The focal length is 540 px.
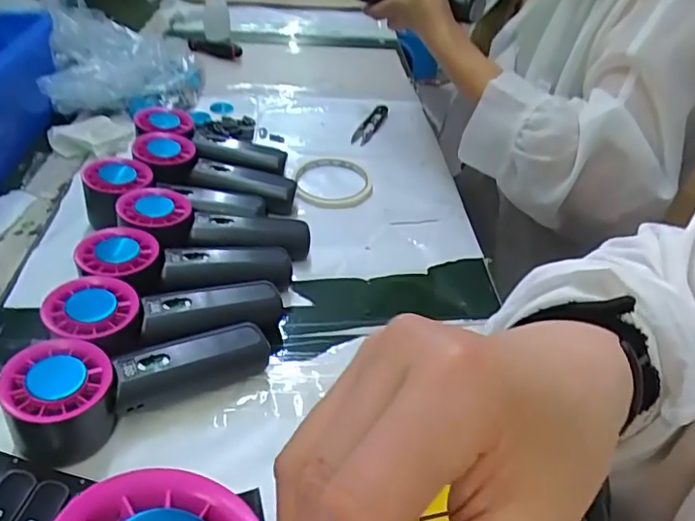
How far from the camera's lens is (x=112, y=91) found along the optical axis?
640mm

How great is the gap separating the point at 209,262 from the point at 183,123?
20.6 cm

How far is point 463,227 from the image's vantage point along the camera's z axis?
53.2 centimetres

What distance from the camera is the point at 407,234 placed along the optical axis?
0.53 metres

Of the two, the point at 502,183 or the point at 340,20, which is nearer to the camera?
the point at 502,183

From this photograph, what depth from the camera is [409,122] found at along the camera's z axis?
67.3 cm

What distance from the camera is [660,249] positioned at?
0.29 metres

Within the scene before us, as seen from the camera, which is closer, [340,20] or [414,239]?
[414,239]

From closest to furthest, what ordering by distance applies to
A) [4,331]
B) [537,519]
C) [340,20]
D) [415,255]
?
[537,519] → [4,331] → [415,255] → [340,20]

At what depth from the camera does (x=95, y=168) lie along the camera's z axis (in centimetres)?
47.2

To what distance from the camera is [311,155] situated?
64.0 centimetres

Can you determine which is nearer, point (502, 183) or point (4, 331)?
point (4, 331)

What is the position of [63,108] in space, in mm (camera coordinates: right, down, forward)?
(-336, -180, 642)

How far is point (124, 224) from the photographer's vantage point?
42.0 centimetres

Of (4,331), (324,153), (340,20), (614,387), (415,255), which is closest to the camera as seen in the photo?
(614,387)

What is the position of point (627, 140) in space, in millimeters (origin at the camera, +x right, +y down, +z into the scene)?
(229, -98, 444)

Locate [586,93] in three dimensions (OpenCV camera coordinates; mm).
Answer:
(209, -146, 474)

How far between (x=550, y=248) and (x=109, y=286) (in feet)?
1.65

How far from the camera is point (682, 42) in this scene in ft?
1.38

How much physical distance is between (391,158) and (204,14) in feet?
1.57

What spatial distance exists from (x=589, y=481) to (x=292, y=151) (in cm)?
54.1

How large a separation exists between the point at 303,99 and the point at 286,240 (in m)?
0.33

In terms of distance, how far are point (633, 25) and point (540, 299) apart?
0.31m
